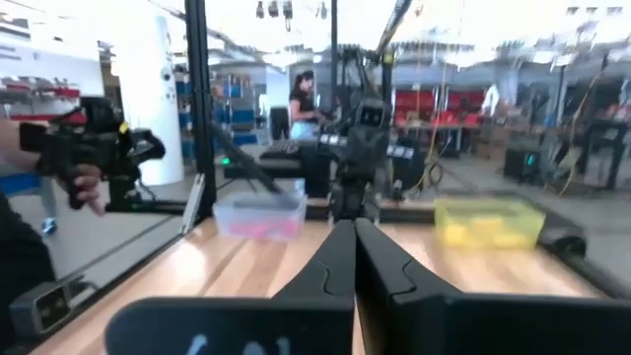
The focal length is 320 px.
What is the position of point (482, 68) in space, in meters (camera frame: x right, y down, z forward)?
(1.993, -1.337, 3.812)

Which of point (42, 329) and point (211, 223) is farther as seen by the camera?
point (211, 223)

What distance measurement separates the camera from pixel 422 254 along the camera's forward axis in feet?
1.952

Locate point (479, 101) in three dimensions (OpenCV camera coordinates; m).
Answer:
(1.988, -0.959, 3.876)

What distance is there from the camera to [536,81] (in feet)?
12.262

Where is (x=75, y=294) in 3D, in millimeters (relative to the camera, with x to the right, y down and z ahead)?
(-335, 159, 437)

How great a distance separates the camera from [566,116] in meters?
3.679

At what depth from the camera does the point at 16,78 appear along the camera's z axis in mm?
3113

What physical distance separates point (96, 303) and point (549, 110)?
4603mm

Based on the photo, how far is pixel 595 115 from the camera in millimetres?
3563

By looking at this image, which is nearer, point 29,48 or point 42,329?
point 42,329

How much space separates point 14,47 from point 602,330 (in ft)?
14.835

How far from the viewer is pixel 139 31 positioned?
11.592 ft

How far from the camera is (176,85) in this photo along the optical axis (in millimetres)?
3820

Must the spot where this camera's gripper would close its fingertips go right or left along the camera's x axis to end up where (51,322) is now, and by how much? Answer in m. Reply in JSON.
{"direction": "left", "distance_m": 0.338}

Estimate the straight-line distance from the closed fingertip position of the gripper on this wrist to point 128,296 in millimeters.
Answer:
480

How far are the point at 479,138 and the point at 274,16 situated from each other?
2.947 metres

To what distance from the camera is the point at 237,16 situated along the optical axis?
3844mm

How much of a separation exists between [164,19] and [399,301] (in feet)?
14.421

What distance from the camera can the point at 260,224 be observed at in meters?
0.673

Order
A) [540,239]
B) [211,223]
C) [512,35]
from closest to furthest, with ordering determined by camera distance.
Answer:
[540,239] < [211,223] < [512,35]

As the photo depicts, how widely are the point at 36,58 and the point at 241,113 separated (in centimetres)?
212.3

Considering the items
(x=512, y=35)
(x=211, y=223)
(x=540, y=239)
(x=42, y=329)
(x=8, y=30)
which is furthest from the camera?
(x=512, y=35)

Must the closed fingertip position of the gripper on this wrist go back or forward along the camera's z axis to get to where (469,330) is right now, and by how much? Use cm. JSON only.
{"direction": "back", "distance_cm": 7.3}

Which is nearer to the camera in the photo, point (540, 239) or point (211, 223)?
point (540, 239)

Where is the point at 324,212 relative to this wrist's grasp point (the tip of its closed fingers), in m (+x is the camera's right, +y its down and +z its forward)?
(0.008, 0.063, 0.679)

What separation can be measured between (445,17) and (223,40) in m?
2.687
